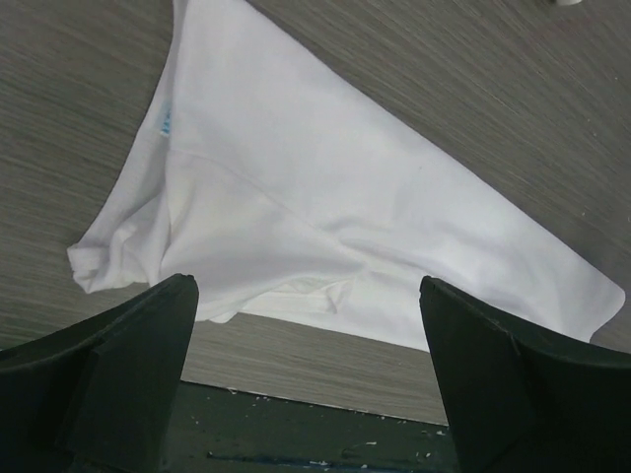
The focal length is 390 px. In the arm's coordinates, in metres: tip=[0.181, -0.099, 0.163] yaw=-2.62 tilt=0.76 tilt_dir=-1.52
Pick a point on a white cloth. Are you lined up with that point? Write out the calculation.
White cloth: at (270, 184)
Going straight down, the gripper lands at: (227, 222)
Offset right in the image ≈ 0.034 m
Offset up in the image ≈ 0.027 m
Image right, in the arm's axes = (cos(yaw), sin(yaw)) = (cos(-2.62), sin(-2.62)) = (-0.867, -0.498)
Image up, in the arm's axes = (-sin(yaw), cos(yaw)) = (0.498, -0.867)
Move = offset right · image right + offset up · image up = 0.034 · (-0.867, -0.498) + 0.027 · (0.498, -0.867) = (-0.016, -0.040) m
Goal = tip + move = (0.181, -0.099) + (-0.016, -0.040) = (0.165, -0.139) m
Length of the move = √((-0.016)² + (-0.040)²) = 0.043 m
Lined up (within 0.02 m)? 0.043 ≥ 0.02, so no
